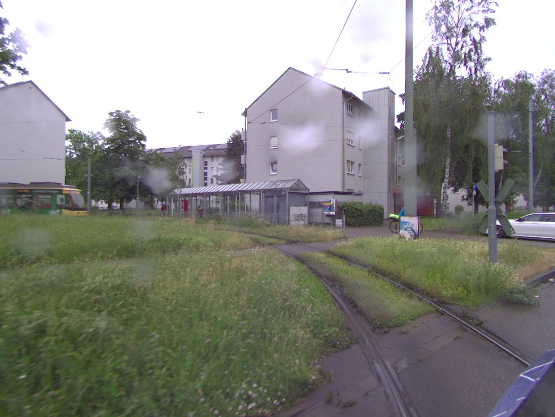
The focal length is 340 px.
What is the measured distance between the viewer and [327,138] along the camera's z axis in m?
32.0

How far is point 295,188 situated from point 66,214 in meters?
16.7

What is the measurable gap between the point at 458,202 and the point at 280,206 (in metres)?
61.1

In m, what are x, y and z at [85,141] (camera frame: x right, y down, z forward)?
(-37.87, -12.76, 65.38)

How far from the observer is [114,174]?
3734 centimetres

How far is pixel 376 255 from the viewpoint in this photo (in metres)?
9.70

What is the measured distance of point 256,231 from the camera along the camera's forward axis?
62.3ft

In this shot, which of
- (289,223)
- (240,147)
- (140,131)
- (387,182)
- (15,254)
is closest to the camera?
(15,254)

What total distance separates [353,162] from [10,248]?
98.4 ft

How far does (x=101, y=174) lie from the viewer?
127ft

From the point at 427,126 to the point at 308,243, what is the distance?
14.4 meters

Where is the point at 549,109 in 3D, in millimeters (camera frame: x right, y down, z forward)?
(25416, -8857, 33925)

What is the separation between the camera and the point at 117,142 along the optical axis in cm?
3820

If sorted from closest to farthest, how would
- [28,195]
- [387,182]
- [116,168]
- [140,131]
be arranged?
[28,195] → [387,182] → [116,168] → [140,131]

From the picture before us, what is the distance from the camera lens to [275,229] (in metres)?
18.6

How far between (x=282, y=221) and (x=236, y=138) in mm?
53278

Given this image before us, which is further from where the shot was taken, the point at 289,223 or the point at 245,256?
the point at 289,223

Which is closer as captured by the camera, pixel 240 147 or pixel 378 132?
pixel 378 132

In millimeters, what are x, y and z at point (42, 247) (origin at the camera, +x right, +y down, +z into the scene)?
(-5987, 958, 8396)

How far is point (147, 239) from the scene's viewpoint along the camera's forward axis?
1087cm

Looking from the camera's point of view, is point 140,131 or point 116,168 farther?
point 140,131

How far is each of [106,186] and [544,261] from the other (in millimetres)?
40047

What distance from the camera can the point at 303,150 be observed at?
110ft
